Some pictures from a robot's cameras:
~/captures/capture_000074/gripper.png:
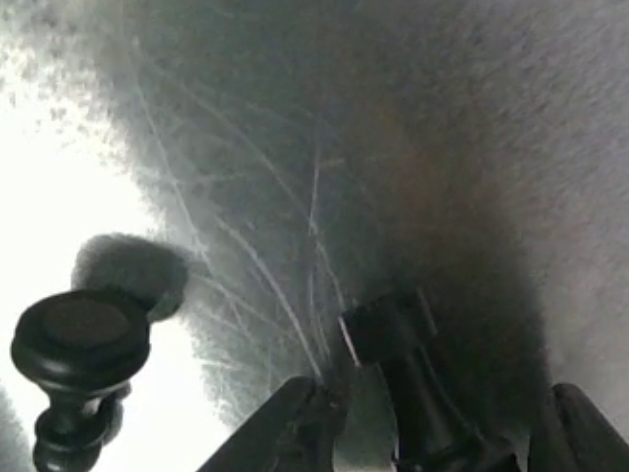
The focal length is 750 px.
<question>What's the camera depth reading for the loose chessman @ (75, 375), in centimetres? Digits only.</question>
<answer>9.6</answer>
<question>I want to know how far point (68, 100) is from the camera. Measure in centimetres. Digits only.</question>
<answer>10.3</answer>
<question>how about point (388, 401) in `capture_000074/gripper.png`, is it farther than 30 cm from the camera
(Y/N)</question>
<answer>N</answer>
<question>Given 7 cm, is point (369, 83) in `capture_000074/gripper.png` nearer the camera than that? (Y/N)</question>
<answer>N</answer>
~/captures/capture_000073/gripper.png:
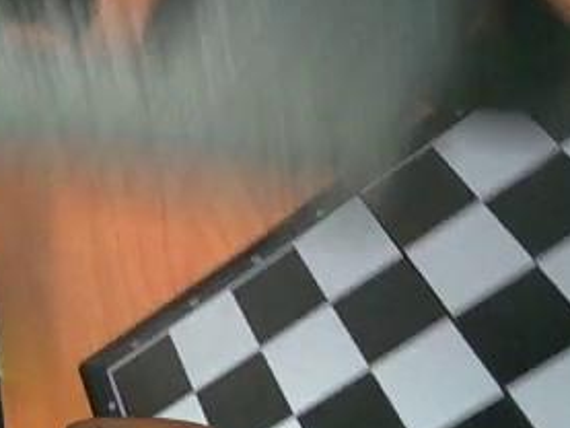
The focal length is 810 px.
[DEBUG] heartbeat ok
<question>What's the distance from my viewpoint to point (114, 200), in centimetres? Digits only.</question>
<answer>41.1</answer>
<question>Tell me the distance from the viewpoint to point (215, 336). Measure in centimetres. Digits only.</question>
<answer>32.4</answer>
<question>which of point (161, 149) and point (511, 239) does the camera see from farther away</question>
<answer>point (511, 239)</answer>
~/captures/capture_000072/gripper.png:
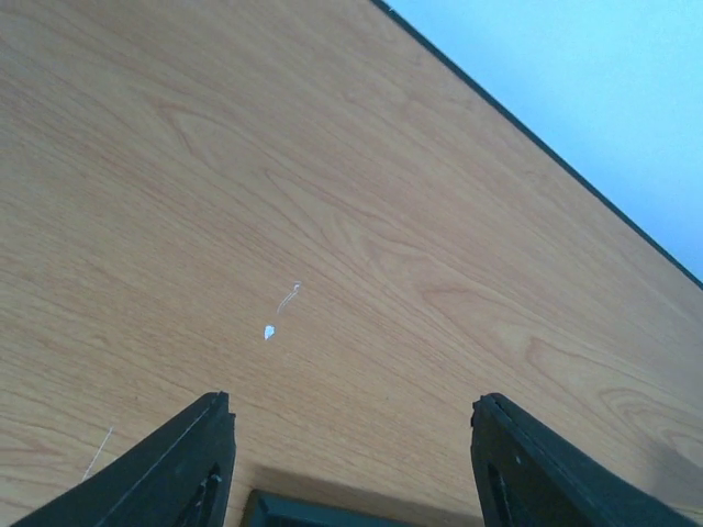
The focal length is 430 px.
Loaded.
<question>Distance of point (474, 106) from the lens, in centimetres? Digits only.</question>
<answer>38.7</answer>
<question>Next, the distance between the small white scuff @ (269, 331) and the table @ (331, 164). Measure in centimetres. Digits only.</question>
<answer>12.2</answer>
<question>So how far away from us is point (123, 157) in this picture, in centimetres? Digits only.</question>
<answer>23.2</answer>
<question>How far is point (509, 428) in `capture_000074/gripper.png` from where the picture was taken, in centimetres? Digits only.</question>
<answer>10.3</answer>
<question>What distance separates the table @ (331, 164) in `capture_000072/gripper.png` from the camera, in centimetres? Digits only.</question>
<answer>29.6</answer>
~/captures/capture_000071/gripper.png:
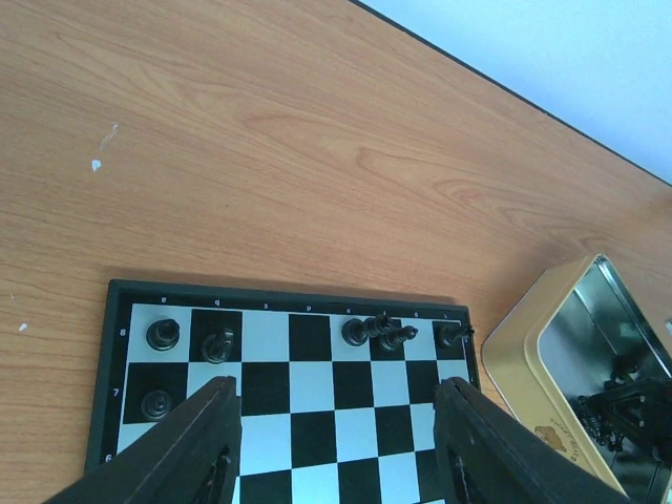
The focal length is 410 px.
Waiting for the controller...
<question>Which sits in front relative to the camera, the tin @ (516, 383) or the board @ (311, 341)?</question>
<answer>board</answer>
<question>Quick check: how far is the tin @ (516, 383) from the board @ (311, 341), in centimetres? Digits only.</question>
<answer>19.3</answer>
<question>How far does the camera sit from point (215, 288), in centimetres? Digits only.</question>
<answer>26.0</answer>
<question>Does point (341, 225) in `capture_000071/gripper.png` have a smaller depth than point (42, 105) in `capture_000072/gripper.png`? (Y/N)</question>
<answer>N</answer>
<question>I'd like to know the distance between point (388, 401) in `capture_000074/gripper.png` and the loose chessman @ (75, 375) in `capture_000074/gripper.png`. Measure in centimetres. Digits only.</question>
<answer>4.0</answer>
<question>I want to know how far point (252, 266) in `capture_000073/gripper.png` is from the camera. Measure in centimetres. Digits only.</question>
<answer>33.4</answer>
